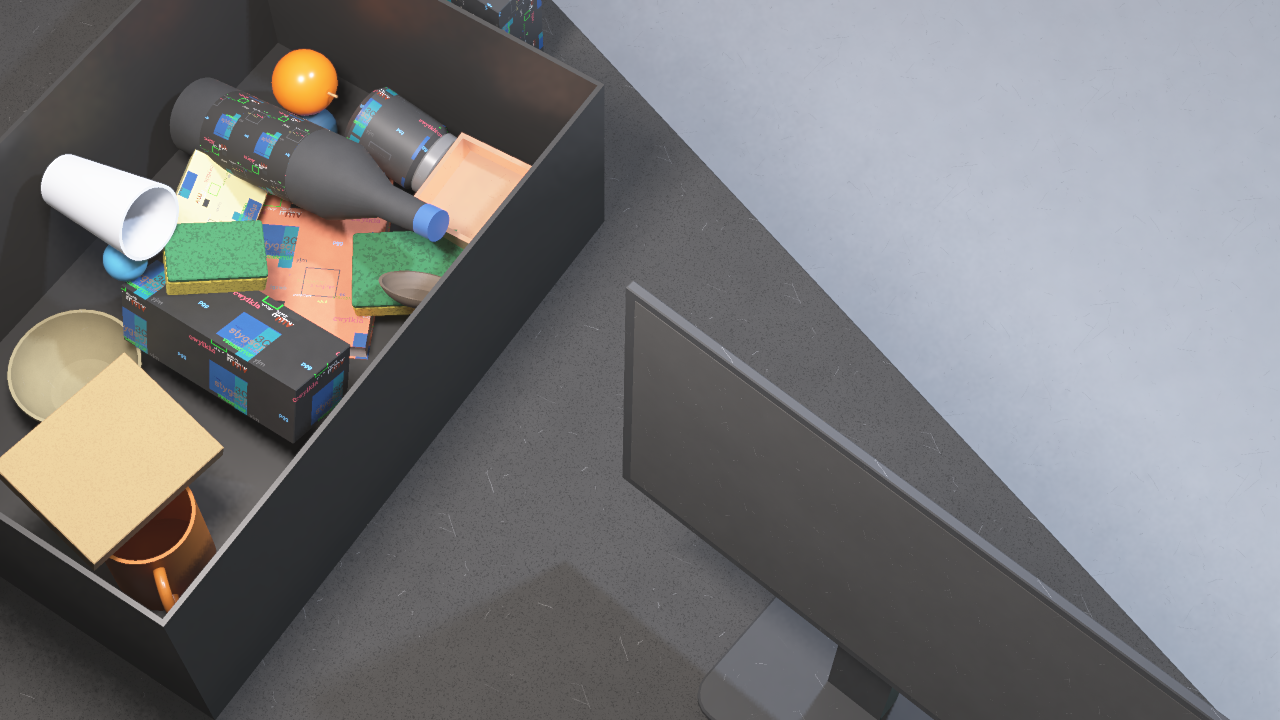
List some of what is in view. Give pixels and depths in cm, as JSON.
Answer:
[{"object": "bottle", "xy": [294, 158], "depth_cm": 176.9}, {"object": "ball", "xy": [122, 265], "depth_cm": 169.9}]

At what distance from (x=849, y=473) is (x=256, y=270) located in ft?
2.097

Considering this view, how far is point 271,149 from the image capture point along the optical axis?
5.845ft

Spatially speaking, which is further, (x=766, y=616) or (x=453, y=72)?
(x=453, y=72)

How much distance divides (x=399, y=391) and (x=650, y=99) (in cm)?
152.1

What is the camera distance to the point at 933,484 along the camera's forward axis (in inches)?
69.60

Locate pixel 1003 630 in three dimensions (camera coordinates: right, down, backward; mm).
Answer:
(248, 184, -1330)

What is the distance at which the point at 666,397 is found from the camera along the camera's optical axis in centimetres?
144.6

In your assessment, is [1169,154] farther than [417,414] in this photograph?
Yes

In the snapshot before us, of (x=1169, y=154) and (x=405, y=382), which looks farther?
(x=1169, y=154)

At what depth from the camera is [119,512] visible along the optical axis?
1.594m

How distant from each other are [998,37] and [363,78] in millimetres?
1499

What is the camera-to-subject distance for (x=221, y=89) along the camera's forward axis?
6.033ft

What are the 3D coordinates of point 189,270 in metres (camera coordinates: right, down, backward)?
(-0.392, -0.078, -1.700)

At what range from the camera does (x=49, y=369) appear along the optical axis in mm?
1795

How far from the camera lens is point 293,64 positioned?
1845mm

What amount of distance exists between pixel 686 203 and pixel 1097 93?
4.594ft

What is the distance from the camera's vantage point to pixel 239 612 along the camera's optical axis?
157.7cm
